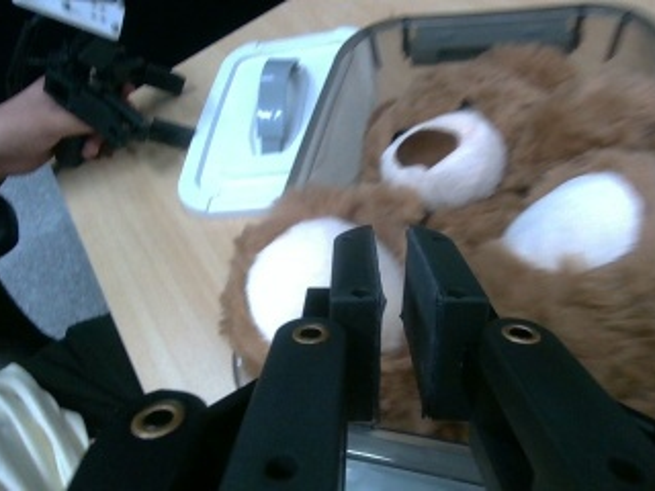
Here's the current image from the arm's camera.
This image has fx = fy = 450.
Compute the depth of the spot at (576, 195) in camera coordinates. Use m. Looks like 0.149 m.
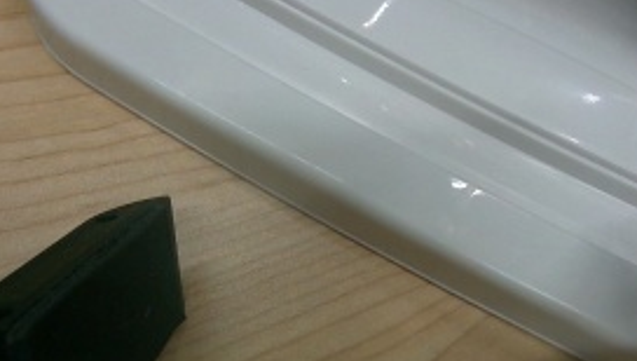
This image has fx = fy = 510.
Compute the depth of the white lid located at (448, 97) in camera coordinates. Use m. Looks like 0.103 m.
